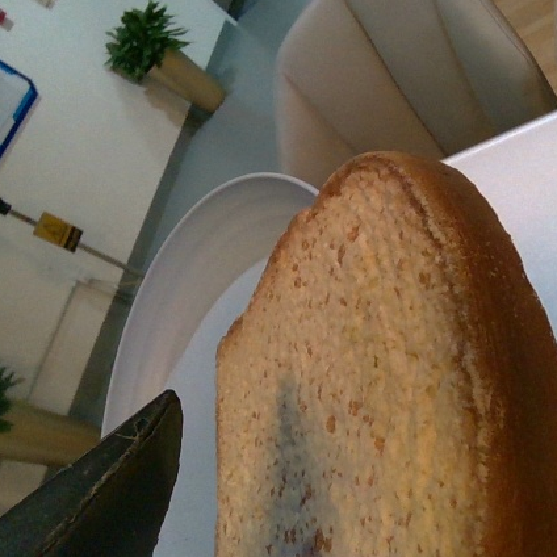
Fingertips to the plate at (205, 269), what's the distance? ~164 mm
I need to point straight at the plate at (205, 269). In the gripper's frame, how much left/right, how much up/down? left: 77 mm, down: 41 mm
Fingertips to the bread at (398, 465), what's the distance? ~20 mm
